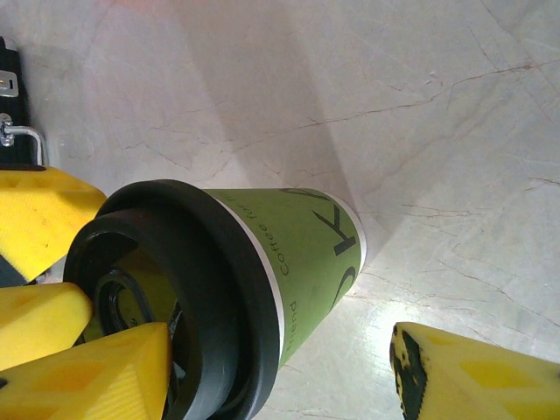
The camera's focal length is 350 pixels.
| TCP correction for the takeout coffee at (x=289, y=255) | Right: 0.2 centimeters, up: 1.3 centimeters |
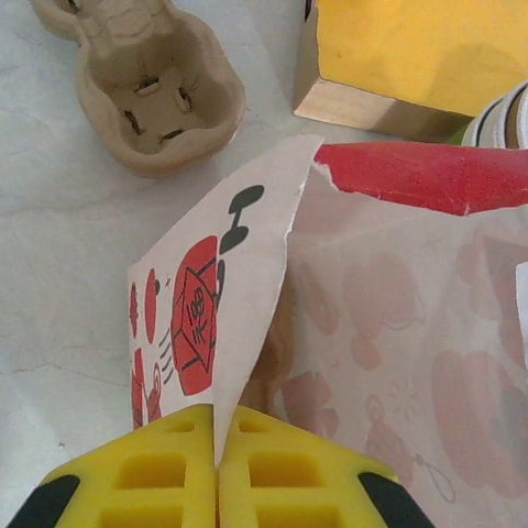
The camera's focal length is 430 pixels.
| TCP correction for the brown pulp cup carrier at (x=147, y=83) | Left: 5.0 centimeters, up: 5.3 centimeters |
